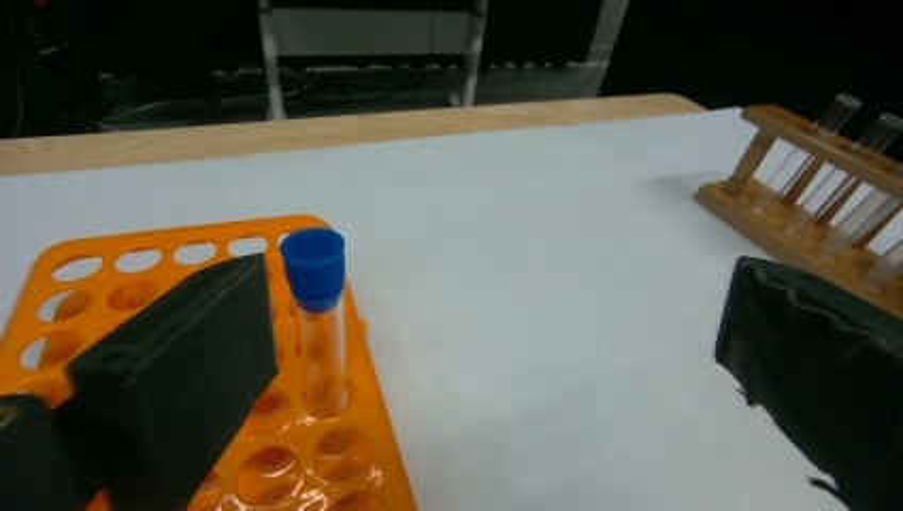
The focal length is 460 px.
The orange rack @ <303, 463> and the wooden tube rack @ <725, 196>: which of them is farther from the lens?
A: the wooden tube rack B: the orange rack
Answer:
A
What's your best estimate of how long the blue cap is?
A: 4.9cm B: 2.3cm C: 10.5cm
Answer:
B
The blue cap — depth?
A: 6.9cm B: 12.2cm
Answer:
B
